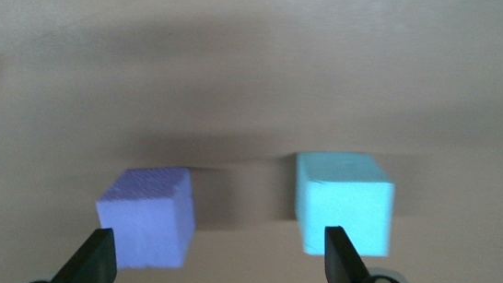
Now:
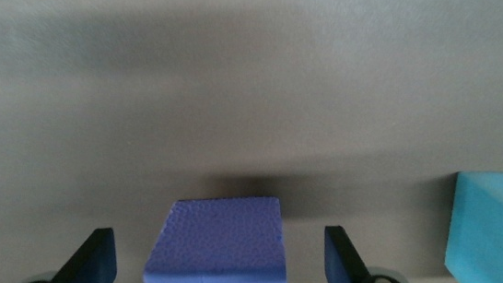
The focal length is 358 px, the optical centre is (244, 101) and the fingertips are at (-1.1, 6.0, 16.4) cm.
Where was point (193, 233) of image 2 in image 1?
[128, 183]
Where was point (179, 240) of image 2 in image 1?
[119, 186]
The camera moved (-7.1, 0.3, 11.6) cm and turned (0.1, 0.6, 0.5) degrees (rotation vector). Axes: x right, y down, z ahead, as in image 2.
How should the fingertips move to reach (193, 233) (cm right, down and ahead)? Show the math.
Same point in image 1: (128, 183)
Lens distortion: small
With the camera's turn undone = (128, 183) rotated by (-0.1, -0.6, -0.5) degrees = (125, 185)
Disparity in x = 125 − 193 = -68 px
Pixels from centre = 125 − 244 = -119 px
Depth = (focal length × move right − pixels from centre × move ahead) / disparity = (358 × (-7.1) − (-119) × 11.6) / (-68) = (-2541.8 − (-1380.4)) / (-68) = -1161.4 / (-68) = 17.1 cm
Right of the camera = (x − centre x) × depth / focal length = (193 − 244) × 17.1 / 358 = -2.4 cm
Down from the camera = (y − centre y) × depth / focal length = (233 − 101) × 17.1 / 358 = 6.3 cm
From the fingertips = (right, down, depth) − fingertips = (-2.4, 6.3, 17.1) − (-1.1, 6.0, 16.4) = (-1.3, 0.3, 0.7) cm
Between the fingers? maybe
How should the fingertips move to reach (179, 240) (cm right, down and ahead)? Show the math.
Same point in image 1: (119, 186)
Lens distortion: small
With the camera's turn undone = (119, 186) rotated by (-0.1, -0.6, -0.5) degrees = (115, 188)
Disparity in x = 115 − 179 = -64 px
Pixels from centre = 115 − 244 = -129 px
Depth = (focal length × move right − pixels from centre × move ahead) / disparity = (358 × (-7.1) − (-129) × 11.6) / (-64) = (-2541.8 − (-1496.4)) / (-64) = -1045.4 / (-64) = 16.3 cm
Right of the camera = (x − centre x) × depth / focal length = (179 − 244) × 16.3 / 358 = -3.0 cm
Down from the camera = (y − centre y) × depth / focal length = (240 − 101) × 16.3 / 358 = 6.3 cm
From the fingertips = (right, down, depth) − fingertips = (-3.0, 6.3, 16.3) − (-1.1, 6.0, 16.4) = (-1.9, 0.3, -0.1) cm
Between the fingers? yes
